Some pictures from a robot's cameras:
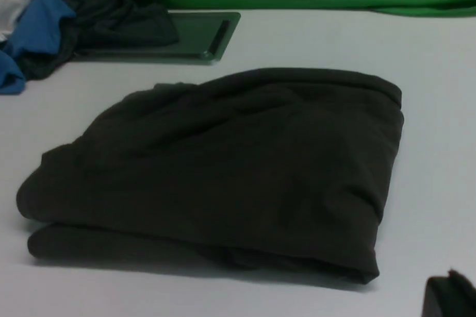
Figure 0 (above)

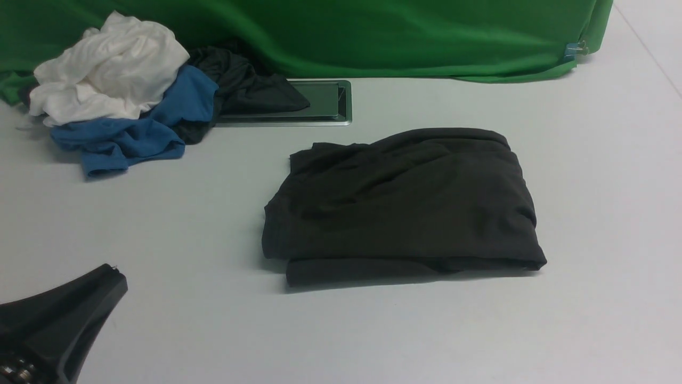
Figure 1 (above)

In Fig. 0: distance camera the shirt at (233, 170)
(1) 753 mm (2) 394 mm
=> 2
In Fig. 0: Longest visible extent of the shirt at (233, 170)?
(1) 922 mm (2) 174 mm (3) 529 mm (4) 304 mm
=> 4
